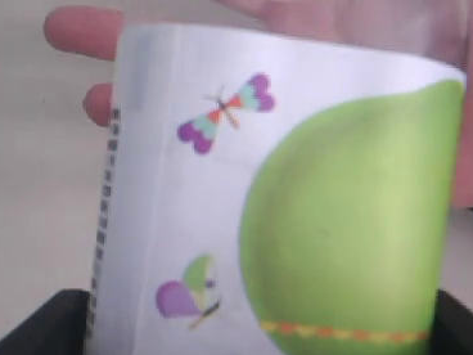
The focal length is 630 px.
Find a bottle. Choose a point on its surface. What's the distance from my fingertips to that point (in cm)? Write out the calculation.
Where the fingertips would meet: at (256, 338), depth: about 12.0 cm
Bottle: at (289, 81), depth: about 8.5 cm
Forward = object depth - fingertip depth = 8.5 - 12.0 = -3.5 cm
Right of the fingertips: about 0.4 cm
Down from the fingertips: about -4.4 cm
Straight-line distance = sqrt(forward^2 + right^2 + down^2) = sqrt((-3.5)^2 + 0.4^2 + (-4.4)^2) = 5.6 cm
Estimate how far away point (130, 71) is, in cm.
9.3
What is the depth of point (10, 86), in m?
0.30
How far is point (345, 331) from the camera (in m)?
0.09
